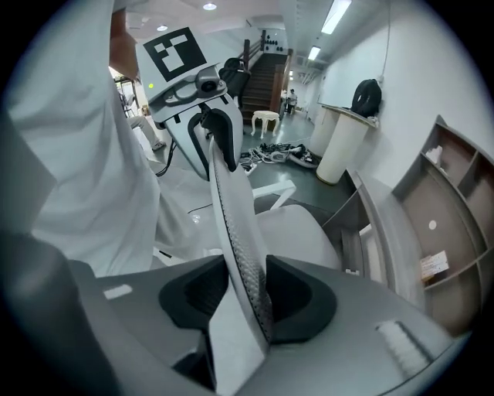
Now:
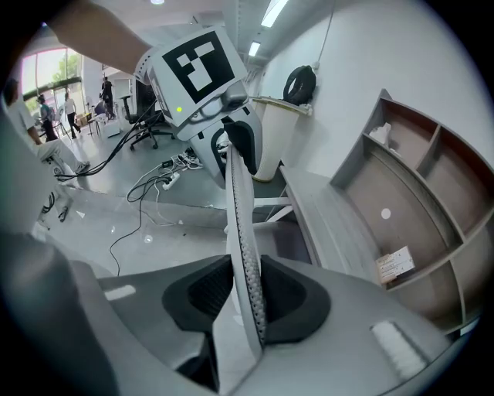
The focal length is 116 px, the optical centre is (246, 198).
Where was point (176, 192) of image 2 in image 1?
[253, 180]
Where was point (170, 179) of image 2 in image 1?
[249, 168]
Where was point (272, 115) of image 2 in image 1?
[346, 125]
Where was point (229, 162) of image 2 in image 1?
moved
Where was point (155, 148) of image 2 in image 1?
hidden
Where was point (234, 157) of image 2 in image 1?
moved
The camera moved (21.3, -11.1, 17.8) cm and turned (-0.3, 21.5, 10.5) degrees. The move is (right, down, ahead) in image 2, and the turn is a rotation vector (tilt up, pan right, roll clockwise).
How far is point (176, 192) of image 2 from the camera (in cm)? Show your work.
In image 1: (253, 180)
Lens distortion: too large to triangulate
Depth ≈ 87.8 cm
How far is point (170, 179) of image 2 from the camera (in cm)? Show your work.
In image 1: (249, 168)
Lens distortion: too large to triangulate
Depth ≈ 90.9 cm
